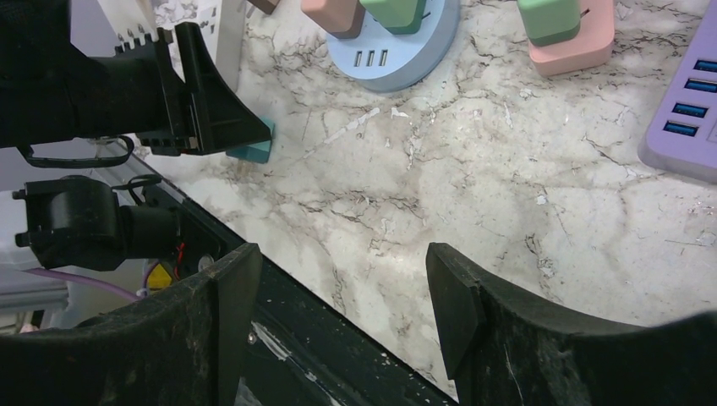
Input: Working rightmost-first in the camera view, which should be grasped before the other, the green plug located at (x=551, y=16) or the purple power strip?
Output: The purple power strip.
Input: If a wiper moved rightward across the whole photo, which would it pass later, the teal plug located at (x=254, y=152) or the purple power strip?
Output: The purple power strip.
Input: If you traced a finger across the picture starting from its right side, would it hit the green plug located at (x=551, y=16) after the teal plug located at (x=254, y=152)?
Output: No.
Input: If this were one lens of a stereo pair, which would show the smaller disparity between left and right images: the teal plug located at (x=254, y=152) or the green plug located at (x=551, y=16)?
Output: The teal plug.
